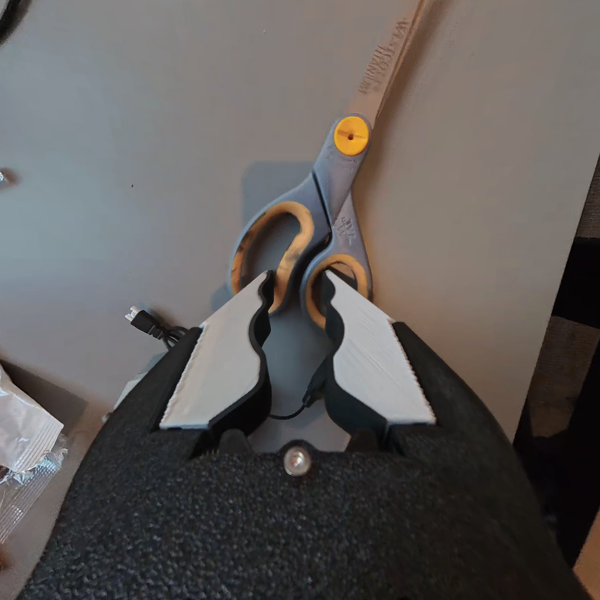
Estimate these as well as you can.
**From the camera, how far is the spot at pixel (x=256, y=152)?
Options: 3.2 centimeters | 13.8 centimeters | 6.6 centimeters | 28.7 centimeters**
13.8 centimeters

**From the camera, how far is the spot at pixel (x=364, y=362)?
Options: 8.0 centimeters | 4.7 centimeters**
8.0 centimeters

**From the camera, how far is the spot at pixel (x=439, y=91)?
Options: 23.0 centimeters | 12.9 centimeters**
12.9 centimeters

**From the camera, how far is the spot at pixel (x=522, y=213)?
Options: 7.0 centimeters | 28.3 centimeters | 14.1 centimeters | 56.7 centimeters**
14.1 centimeters

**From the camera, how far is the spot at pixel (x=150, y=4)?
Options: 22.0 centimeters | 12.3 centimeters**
12.3 centimeters

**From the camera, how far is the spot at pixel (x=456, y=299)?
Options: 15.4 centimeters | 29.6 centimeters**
15.4 centimeters

